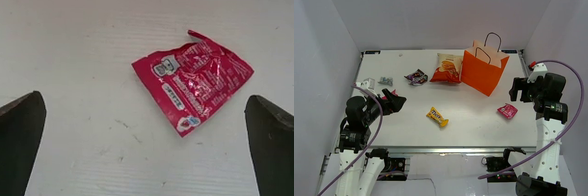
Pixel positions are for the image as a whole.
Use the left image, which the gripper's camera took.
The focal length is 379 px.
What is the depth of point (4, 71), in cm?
41.0
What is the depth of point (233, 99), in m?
0.40
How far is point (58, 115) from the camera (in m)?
0.40
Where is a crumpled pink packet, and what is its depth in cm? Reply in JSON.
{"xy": [191, 82], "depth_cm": 38.8}
